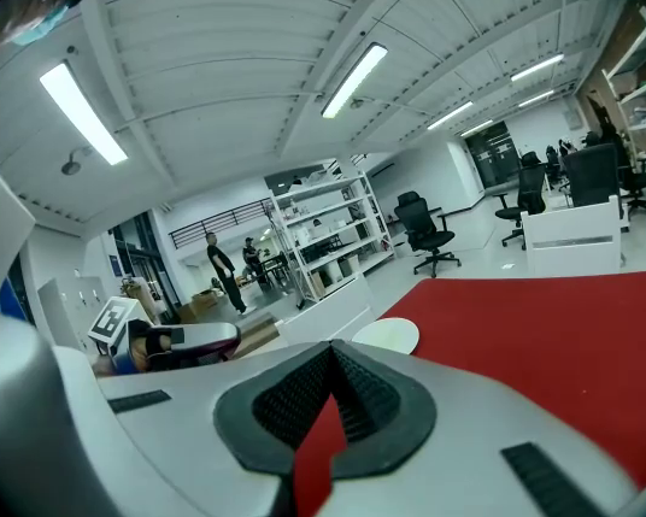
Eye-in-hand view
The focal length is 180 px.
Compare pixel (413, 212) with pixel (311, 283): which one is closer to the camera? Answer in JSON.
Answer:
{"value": "pixel (413, 212)"}
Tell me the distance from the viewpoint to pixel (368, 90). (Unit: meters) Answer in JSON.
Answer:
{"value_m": 2.00}
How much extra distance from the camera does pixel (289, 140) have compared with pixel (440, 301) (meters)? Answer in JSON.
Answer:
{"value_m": 2.08}
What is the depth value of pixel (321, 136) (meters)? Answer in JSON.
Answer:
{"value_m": 2.98}
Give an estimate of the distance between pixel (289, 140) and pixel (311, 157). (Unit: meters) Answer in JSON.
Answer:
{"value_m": 0.84}
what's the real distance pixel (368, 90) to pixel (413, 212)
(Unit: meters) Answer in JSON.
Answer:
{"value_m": 1.94}
